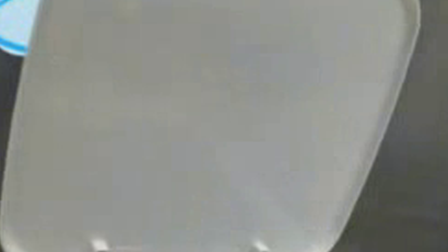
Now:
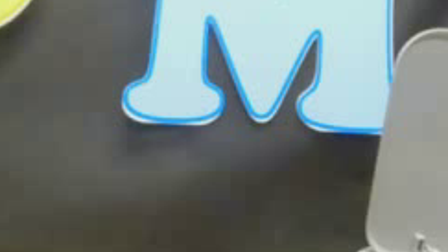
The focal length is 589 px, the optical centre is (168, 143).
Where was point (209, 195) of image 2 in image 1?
out of view
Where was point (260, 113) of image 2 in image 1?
out of view
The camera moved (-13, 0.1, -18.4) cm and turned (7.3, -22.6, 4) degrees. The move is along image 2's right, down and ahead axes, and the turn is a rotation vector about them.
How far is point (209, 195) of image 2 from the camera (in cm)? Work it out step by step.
In image 1: out of view, so can't triangulate
Depth ≈ 73.4 cm
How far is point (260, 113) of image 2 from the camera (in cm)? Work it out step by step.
In image 1: out of view, so can't triangulate
Depth ≈ 72.4 cm
